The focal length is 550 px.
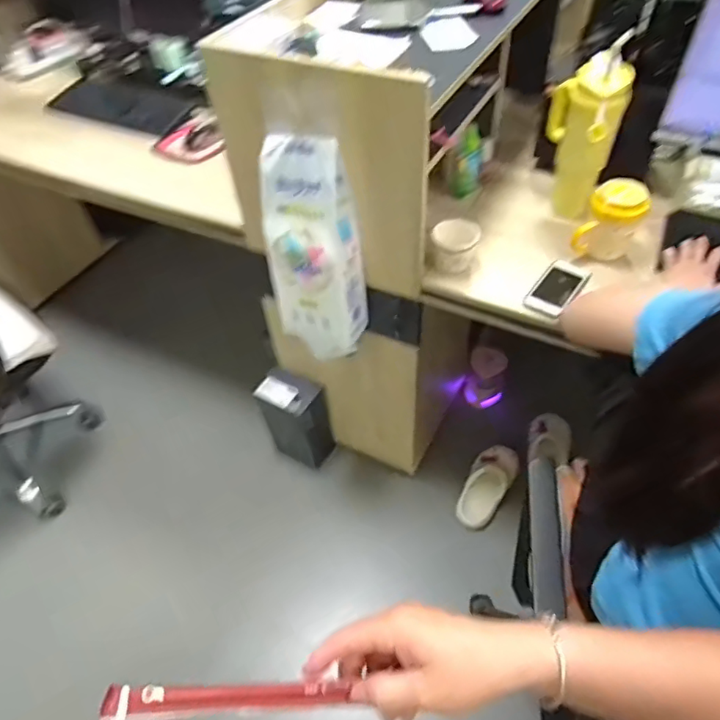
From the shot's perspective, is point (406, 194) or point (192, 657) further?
point (192, 657)

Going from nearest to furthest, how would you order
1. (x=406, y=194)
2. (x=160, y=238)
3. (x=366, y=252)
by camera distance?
(x=406, y=194), (x=366, y=252), (x=160, y=238)

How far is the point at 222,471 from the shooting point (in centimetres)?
170.5

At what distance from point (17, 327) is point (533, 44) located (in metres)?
1.457

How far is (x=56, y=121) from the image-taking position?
155.8cm

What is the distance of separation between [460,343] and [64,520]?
1.299 metres

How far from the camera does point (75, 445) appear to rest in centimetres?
166.5

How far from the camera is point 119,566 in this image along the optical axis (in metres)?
1.649

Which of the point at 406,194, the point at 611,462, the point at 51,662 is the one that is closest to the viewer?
the point at 611,462

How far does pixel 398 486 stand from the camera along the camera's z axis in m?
1.606

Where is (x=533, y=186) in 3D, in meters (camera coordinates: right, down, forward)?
(0.367, -0.366, 1.158)

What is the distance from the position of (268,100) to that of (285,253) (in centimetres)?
24.6

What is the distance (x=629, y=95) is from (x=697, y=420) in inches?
23.51

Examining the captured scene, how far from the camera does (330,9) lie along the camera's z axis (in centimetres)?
104.2

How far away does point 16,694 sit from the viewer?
4.758ft

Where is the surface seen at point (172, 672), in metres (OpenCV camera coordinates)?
(-0.551, 0.922, 1.594)

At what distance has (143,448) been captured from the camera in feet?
5.574

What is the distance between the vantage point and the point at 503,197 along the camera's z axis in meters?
1.178

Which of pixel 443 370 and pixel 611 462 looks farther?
pixel 443 370

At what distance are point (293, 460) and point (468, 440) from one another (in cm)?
51.5

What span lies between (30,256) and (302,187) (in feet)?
4.571

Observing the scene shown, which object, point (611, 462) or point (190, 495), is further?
point (190, 495)

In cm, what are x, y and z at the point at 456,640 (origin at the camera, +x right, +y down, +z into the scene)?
(6.1, 17.9, 34.4)
